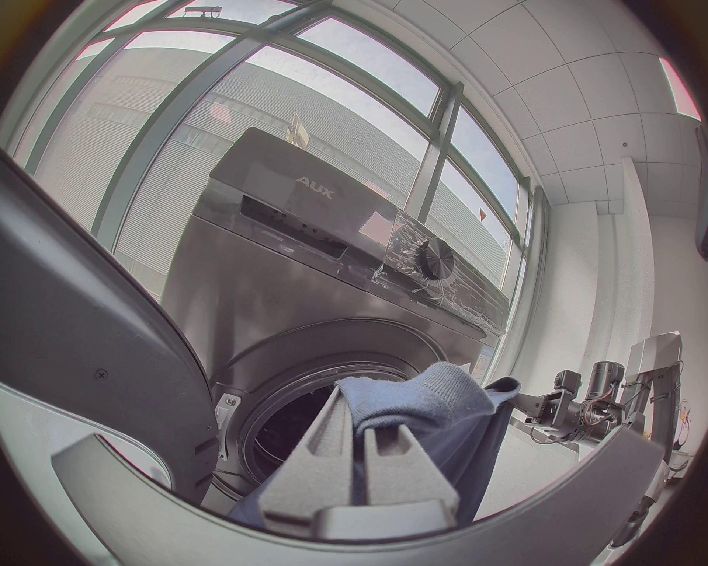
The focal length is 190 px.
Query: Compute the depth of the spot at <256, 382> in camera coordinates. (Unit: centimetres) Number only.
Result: 20.1
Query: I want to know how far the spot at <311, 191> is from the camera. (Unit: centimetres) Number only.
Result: 19.1
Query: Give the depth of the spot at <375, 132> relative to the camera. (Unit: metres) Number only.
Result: 1.049
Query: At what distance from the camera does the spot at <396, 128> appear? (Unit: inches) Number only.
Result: 43.2
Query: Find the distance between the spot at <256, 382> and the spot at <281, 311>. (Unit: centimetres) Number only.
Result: 9.9
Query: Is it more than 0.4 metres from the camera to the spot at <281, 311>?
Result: nope
